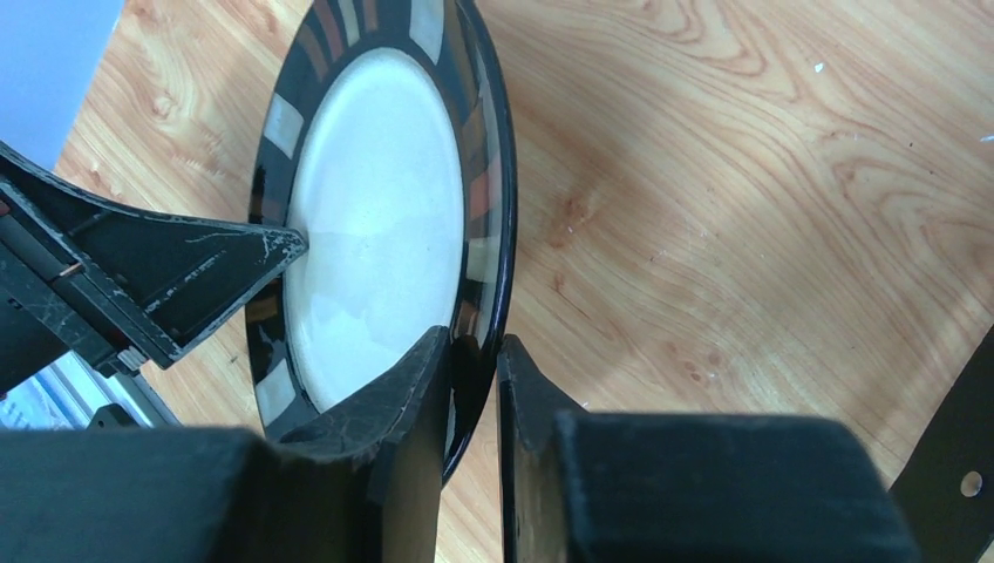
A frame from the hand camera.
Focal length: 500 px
<question>How far do I shift left or right to line up with the dark plate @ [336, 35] in cm? Roughly is fine. Tell me briefly.</question>
<answer>6cm to the left, roughly.</answer>
<question>How far in front of the end effector tip, along its axis, is the dark plate in cm? Roughly is fine. Answer in a sentence.</question>
<answer>That'd be 14cm.</answer>
